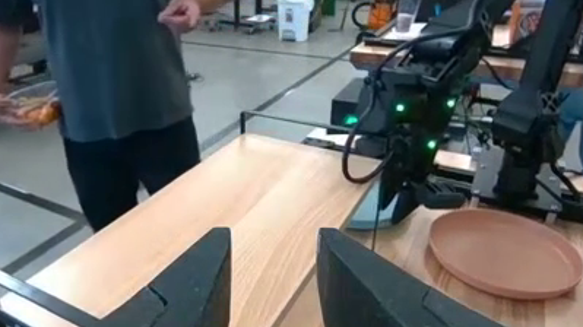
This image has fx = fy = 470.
(1) I want to know how far the person at (103, 32) is from the camera. In m, please.
Solution: 0.935 m
(2) Out of point (415, 145) and point (268, 64), which one is the farther away?
Solution: point (268, 64)
(3) Point (573, 190): how much farther than point (57, 320)? In m, please.
Solution: 0.463 m
(4) what depth is point (82, 121) at
In m, please.
Solution: 1.018 m
(5) Is it more than 0.2 m from the camera to point (104, 283)? Reply YES or NO.
Solution: YES
(6) How far away does point (469, 266) sit from the point where this was shot? In m, please.
Solution: 0.659 m
